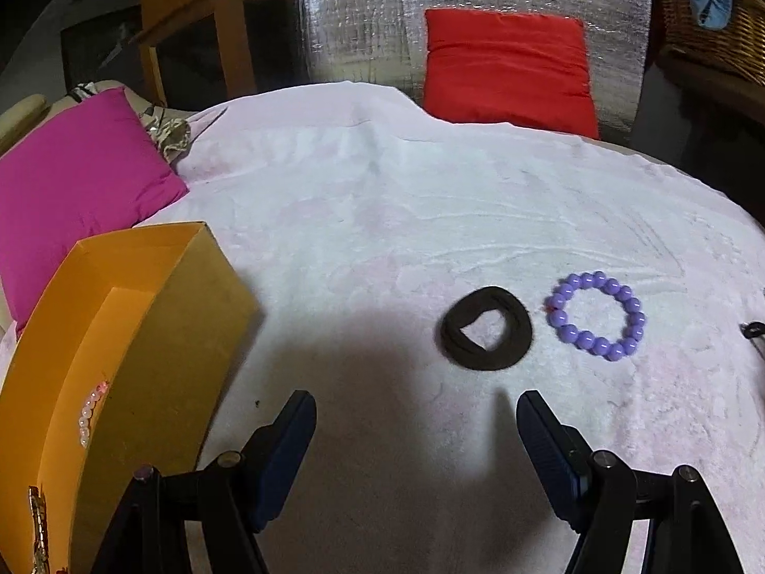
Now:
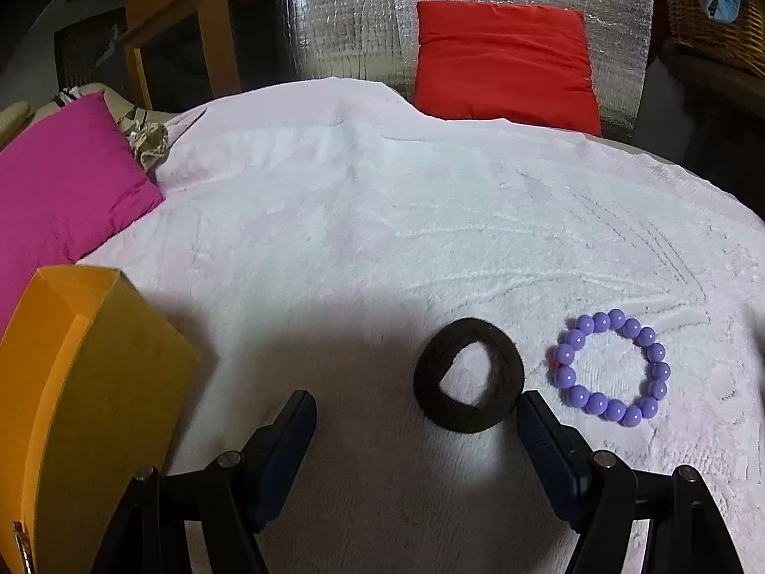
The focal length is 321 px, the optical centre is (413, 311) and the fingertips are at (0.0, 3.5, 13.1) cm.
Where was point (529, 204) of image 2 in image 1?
[528, 195]
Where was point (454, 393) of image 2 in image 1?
[475, 334]
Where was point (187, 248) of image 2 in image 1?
[225, 228]
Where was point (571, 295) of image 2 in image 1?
[562, 262]
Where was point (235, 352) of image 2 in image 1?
[282, 309]
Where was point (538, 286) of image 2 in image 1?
[535, 256]
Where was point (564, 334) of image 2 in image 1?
[556, 288]
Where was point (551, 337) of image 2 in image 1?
[547, 290]
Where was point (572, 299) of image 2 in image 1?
[564, 265]
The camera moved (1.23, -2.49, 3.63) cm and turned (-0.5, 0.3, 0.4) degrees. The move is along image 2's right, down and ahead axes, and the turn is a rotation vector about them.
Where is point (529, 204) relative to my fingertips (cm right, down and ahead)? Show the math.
Match in image 1: (528, 195)
Lens distortion: too large to triangulate
Estimated depth ≈ 22.5 cm
Right of the camera ≈ 8.9 cm
Down from the camera ≈ -8.2 cm
From the fingertips = (right, down, depth) - fingertips = (8.9, -8.2, 22.5) - (0.0, 3.5, 13.1) = (8.9, -11.7, 9.4) cm
Between the fingers? no
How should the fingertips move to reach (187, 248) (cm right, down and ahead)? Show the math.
Match in image 1: (225, 228)
Lens distortion: too large to triangulate
Estimated depth ≈ 22.1 cm
Right of the camera ≈ -19.4 cm
Down from the camera ≈ -5.4 cm
From the fingertips = (right, down, depth) - fingertips = (-19.4, -5.4, 22.1) - (0.0, 3.5, 13.1) = (-19.4, -8.9, 9.0) cm
Between the fingers? no
